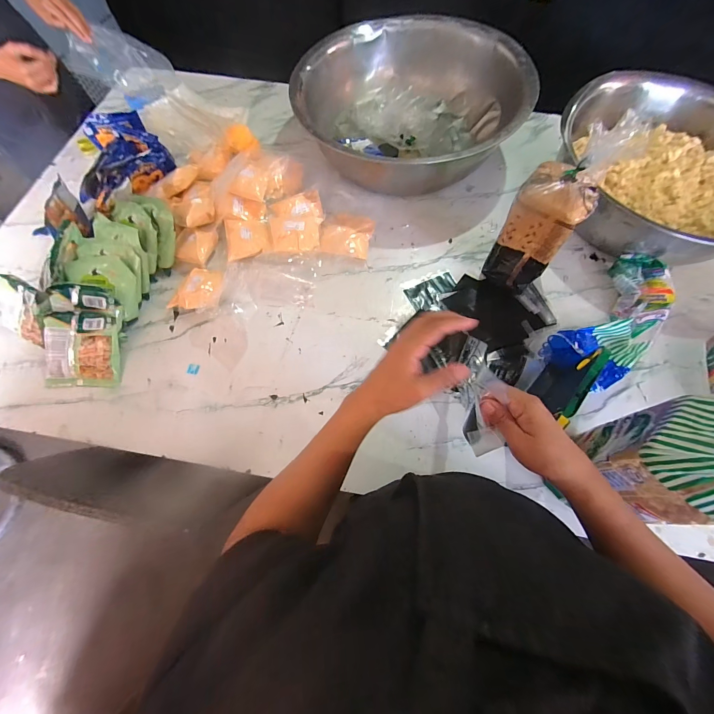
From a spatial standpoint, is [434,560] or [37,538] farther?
[37,538]

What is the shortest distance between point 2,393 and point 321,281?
2.212 feet

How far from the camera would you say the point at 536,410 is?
0.325 metres

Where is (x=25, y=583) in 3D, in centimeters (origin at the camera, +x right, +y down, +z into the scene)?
(-111.1, 75.8, 107.4)

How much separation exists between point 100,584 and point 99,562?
0.222ft

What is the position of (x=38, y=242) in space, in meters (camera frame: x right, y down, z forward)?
(-0.786, -0.284, 0.792)

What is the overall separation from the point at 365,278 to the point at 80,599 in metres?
1.419

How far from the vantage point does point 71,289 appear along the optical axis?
0.640 metres

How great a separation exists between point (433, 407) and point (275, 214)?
611 millimetres

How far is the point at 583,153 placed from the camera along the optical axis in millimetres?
752

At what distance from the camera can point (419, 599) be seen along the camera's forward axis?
198 mm

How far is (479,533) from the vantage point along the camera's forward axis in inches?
9.99

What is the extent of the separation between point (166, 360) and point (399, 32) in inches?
42.08

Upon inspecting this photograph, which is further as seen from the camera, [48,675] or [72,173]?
[48,675]

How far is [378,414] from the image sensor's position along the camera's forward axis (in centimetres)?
34.3

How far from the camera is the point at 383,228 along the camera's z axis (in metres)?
0.822

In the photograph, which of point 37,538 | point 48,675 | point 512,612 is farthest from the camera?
point 37,538

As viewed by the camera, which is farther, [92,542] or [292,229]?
[92,542]

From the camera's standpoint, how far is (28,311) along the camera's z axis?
24.95 inches

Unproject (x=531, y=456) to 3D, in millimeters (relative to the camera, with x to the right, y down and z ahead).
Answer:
(173, 98, 317)

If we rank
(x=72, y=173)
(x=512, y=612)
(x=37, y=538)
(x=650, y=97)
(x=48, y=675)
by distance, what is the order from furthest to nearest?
(x=37, y=538) > (x=48, y=675) > (x=72, y=173) > (x=650, y=97) > (x=512, y=612)

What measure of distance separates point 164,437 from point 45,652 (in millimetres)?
1056

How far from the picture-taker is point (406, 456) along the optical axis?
0.603 metres
